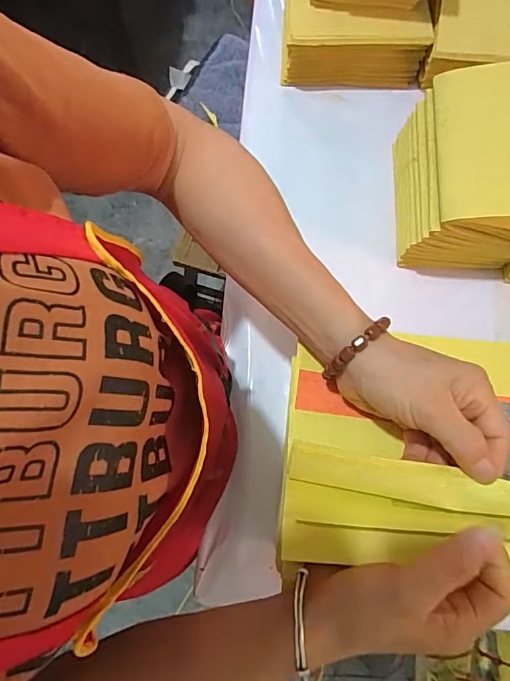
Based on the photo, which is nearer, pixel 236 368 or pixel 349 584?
pixel 349 584

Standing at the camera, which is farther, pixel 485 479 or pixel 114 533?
pixel 485 479

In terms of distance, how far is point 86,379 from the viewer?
0.605 ft

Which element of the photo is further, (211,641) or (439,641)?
(211,641)

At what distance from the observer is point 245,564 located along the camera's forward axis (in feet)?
1.397

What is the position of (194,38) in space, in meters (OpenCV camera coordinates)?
(-0.235, -1.217, 1.744)

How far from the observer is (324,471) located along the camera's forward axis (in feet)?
0.913

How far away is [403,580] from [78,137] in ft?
0.923

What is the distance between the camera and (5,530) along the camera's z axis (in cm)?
17.0

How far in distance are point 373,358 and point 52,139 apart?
7.92 inches

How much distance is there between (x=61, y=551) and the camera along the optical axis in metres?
0.182

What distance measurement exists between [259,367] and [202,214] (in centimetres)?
20.7

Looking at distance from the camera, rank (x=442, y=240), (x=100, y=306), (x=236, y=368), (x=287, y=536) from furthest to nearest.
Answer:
(x=236, y=368)
(x=442, y=240)
(x=287, y=536)
(x=100, y=306)

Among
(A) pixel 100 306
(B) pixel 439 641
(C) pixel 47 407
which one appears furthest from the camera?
(B) pixel 439 641

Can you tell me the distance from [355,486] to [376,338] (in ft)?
0.306

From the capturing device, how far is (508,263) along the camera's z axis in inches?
17.90

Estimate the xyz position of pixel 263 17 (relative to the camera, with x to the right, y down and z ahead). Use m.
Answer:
(0.014, -0.440, 0.582)

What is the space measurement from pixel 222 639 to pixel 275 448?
202 millimetres

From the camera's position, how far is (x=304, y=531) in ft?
0.880

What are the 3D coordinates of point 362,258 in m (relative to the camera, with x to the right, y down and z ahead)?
(0.127, -0.096, 0.499)

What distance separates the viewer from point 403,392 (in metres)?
0.243

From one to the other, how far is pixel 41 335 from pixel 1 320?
0.014m

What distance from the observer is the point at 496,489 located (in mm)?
243
